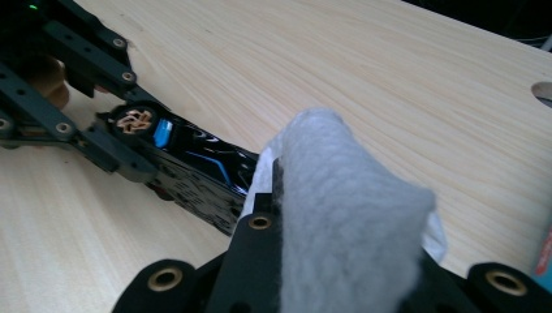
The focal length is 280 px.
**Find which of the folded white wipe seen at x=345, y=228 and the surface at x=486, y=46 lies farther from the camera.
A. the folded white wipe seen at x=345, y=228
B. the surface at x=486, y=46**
B.

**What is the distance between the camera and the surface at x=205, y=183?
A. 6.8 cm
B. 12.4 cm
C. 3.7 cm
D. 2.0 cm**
B.

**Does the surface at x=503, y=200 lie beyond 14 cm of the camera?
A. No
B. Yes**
B.

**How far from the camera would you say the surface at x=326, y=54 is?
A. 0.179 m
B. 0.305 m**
B.

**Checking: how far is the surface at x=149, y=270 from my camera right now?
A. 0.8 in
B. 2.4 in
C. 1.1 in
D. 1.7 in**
B.

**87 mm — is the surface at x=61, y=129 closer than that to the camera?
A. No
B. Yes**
A.

